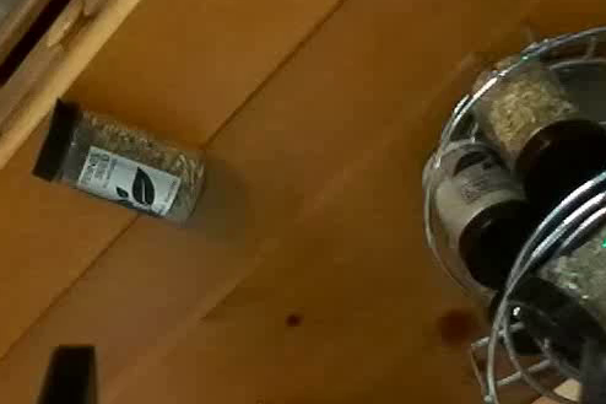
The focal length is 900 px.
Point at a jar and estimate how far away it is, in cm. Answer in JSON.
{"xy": [103, 157], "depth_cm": 47.6}
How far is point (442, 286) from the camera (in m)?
0.572
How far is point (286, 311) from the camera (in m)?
0.587
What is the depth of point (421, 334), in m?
0.594
